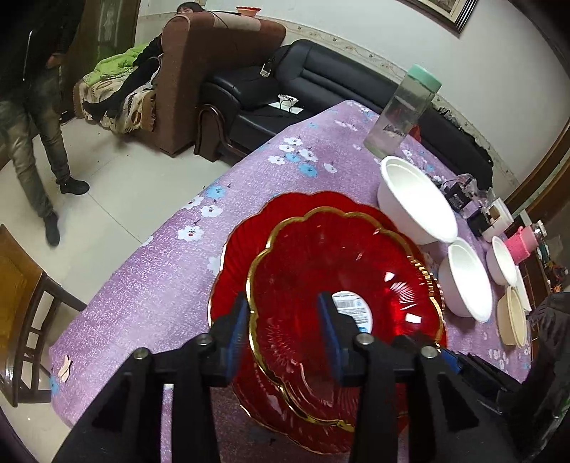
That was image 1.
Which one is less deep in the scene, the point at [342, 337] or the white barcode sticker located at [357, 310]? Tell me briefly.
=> I'd say the point at [342, 337].
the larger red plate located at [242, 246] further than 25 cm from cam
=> No.
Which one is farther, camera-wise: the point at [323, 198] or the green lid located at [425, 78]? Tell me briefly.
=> Looks like the green lid located at [425, 78].
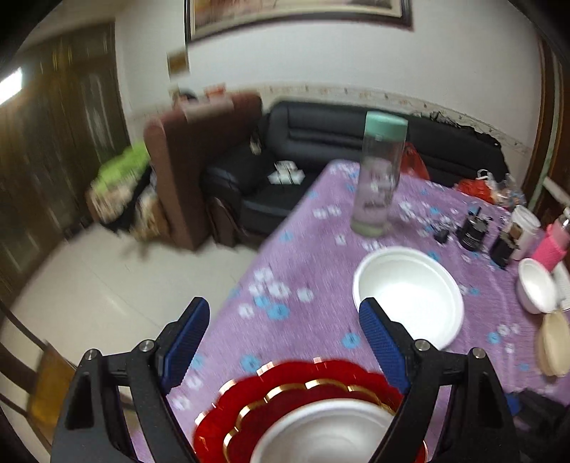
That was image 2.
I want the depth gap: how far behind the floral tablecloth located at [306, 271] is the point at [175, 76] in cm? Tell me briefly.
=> My estimate is 125.6 cm.
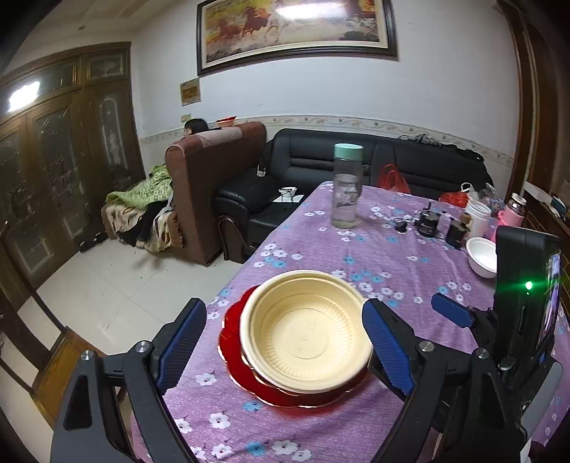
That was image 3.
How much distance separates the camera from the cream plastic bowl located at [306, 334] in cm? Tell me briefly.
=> Its depth is about 26.3 cm.
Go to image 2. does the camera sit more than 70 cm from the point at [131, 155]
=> Yes.
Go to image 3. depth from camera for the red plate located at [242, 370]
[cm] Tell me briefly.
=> The camera is 22.4 cm from the red plate located at [242, 370].
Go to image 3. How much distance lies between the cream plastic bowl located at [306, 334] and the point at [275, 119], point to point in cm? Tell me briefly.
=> ~194.0 cm
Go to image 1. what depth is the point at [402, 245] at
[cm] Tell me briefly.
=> Close to 18.2 cm.
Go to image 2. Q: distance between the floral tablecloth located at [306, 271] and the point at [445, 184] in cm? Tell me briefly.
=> That's roughly 131.6 cm.
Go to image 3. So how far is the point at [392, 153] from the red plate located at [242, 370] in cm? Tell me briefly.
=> approx 159.5 cm
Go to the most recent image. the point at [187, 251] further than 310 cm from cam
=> No.
